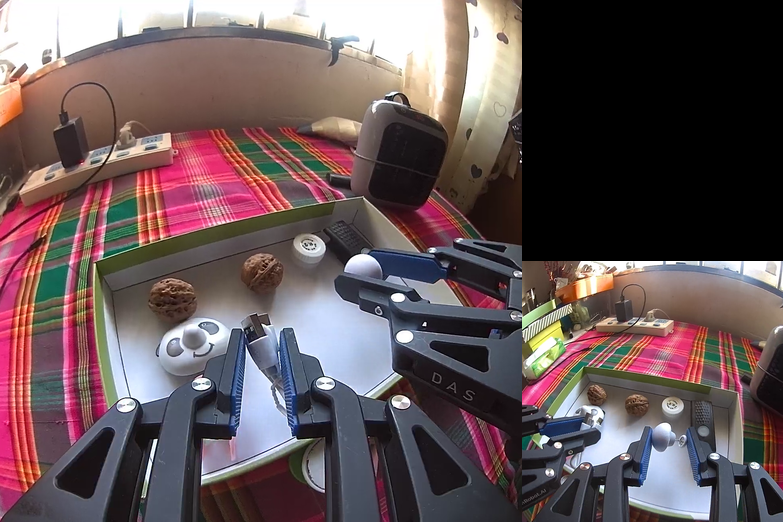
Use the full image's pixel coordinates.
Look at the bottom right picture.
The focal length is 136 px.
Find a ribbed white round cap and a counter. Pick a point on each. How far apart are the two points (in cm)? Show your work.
Ribbed white round cap: pixel (672, 406), depth ≈ 16.2 cm
Counter: pixel (668, 352), depth ≈ 27.6 cm
Offset across the image ≈ 10.5 cm
Depth offset = 27.6 − 16.2 = 11.4 cm
Total distance = √(offset across the image² + depth offset²) = √(10.5² + 11.4²) = 15.5 cm
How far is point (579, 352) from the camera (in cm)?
28.4
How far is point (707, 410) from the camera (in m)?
0.15
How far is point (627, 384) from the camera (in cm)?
19.7
